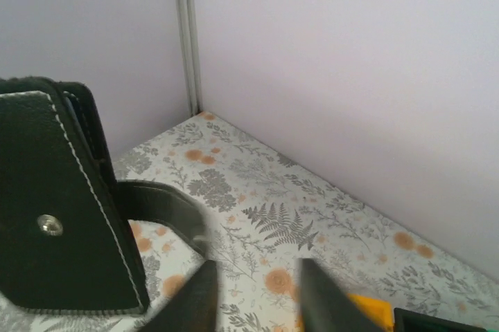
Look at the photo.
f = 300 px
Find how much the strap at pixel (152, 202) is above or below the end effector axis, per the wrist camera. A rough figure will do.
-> 8mm up.
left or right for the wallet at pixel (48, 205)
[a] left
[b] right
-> a
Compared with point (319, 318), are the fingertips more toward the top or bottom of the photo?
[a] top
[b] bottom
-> a
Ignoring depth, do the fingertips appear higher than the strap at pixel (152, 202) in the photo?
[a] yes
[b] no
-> b
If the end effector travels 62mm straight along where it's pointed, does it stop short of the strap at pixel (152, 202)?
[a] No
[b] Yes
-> a
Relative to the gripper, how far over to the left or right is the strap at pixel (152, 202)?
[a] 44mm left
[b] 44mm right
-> a
